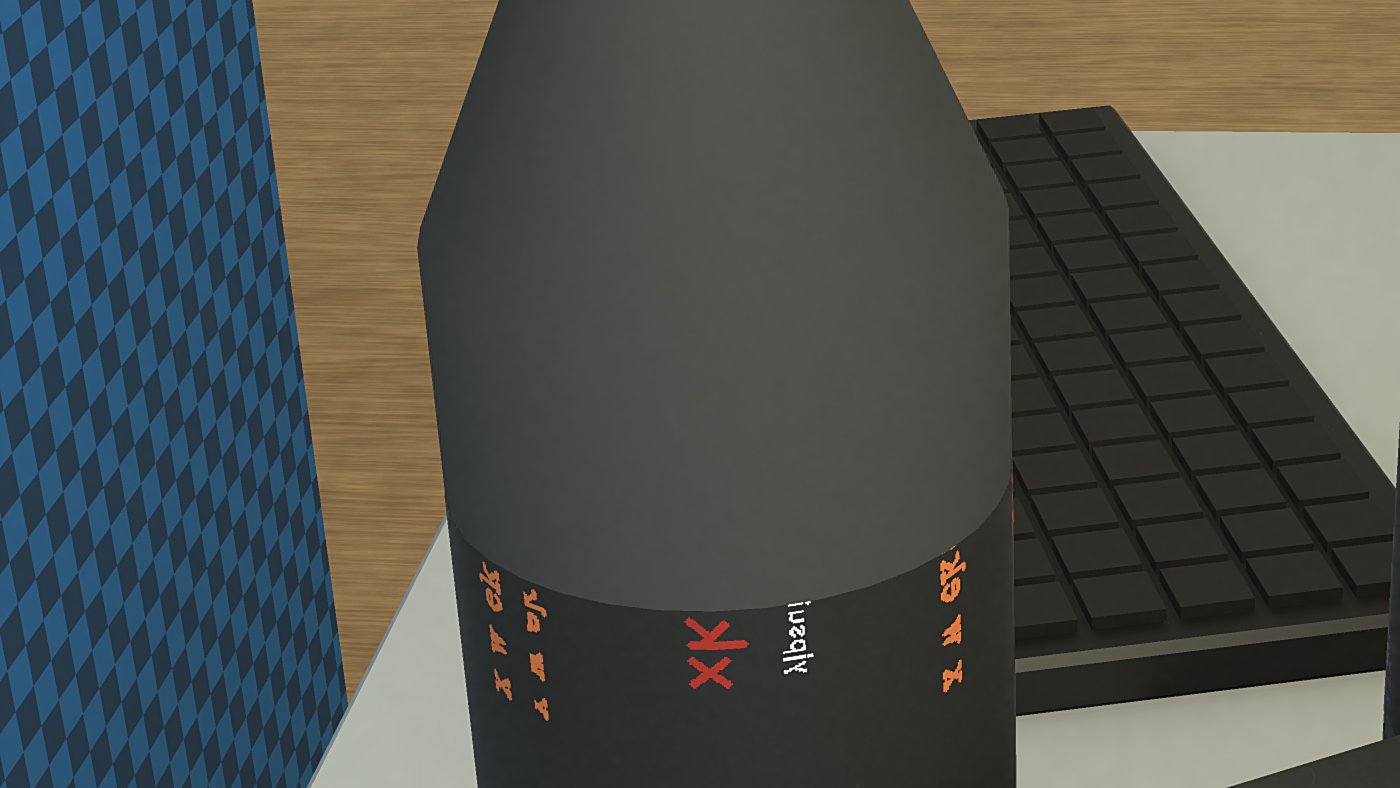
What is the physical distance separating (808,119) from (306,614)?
685 mm

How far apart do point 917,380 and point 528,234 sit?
0.164 feet

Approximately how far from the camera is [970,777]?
0.380 metres

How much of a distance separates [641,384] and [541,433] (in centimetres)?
1.7

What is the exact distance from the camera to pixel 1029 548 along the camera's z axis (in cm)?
62.4

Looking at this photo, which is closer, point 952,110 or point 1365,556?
point 952,110

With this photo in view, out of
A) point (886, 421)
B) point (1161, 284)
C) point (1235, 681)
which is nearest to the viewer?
point (886, 421)

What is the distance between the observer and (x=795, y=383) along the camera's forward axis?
33.9 centimetres

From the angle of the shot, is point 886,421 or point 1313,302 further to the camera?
point 1313,302

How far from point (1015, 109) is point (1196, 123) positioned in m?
0.197

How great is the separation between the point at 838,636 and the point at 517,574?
41mm

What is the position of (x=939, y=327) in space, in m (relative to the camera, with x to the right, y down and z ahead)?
(0.029, -0.008, 0.347)

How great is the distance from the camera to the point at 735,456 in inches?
13.45

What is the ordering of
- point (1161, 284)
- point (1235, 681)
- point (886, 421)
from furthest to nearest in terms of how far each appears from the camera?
1. point (1161, 284)
2. point (1235, 681)
3. point (886, 421)

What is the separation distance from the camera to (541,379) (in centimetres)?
34.4

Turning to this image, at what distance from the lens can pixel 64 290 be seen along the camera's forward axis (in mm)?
782

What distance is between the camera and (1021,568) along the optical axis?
61.7 centimetres

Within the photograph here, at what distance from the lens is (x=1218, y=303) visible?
0.729 meters

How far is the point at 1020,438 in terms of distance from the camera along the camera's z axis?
0.670 metres

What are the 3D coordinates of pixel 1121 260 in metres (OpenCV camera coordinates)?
(0.111, -0.035, 0.755)

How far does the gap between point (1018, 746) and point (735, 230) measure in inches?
10.83

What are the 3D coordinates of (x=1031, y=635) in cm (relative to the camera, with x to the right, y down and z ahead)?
(6.9, 5.0, 59.7)
